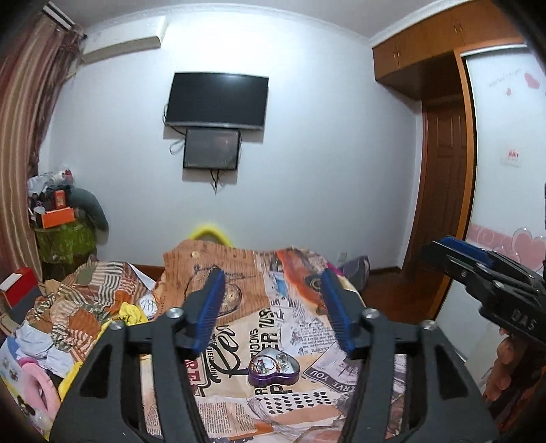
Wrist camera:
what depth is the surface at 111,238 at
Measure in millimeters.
Maybe 1357 millimeters.
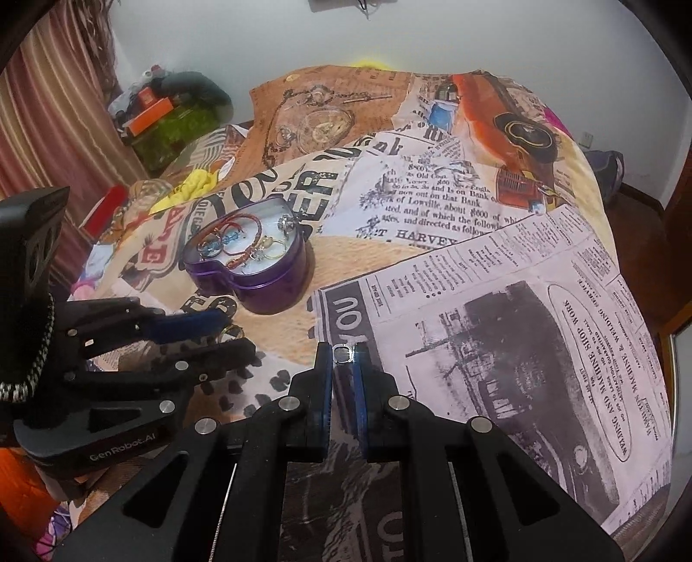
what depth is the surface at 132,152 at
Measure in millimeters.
Maybe 1208 millimeters.
